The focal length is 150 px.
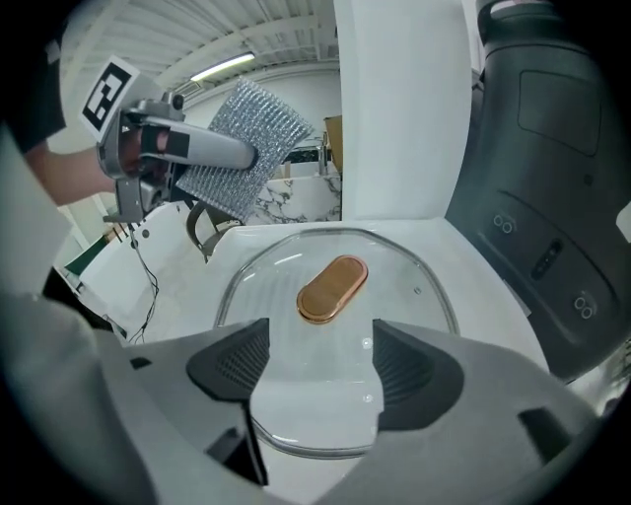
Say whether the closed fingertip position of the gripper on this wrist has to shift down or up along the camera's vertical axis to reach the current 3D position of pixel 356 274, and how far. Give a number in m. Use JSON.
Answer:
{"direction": "up", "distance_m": 0.027}

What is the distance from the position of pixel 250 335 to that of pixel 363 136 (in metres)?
0.302

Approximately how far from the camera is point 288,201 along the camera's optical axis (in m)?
0.636

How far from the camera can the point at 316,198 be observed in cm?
62.3

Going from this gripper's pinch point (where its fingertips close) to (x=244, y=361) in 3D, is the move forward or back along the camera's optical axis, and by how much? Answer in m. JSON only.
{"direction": "back", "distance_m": 0.046}

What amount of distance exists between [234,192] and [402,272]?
0.258 m

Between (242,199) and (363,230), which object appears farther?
(363,230)

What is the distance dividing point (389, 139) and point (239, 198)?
263mm

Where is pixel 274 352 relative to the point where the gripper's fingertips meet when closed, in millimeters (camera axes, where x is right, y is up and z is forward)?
(-48, -83, 54)

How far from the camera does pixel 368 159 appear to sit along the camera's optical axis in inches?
9.48

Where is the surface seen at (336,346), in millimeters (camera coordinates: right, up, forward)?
(25, -131, 170)

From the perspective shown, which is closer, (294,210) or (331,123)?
(294,210)

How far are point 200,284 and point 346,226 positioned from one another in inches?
10.95

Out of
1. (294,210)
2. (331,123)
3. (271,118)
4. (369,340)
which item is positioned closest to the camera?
(271,118)

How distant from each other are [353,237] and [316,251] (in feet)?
0.237

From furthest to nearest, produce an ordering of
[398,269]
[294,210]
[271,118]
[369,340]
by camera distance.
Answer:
[294,210], [398,269], [369,340], [271,118]

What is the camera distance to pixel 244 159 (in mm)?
104

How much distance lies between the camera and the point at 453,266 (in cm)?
19.2

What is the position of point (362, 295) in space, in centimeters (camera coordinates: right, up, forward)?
(6.9, -7.7, 21.7)

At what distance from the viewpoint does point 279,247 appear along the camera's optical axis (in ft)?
0.862

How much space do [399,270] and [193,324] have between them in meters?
0.325

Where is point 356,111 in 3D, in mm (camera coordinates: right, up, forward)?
(64, 223, 193)

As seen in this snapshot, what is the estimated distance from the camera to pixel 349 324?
190 millimetres

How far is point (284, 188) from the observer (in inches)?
23.68

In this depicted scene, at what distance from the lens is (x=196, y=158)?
86 mm

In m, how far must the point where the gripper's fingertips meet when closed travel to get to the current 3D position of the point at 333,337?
0.104
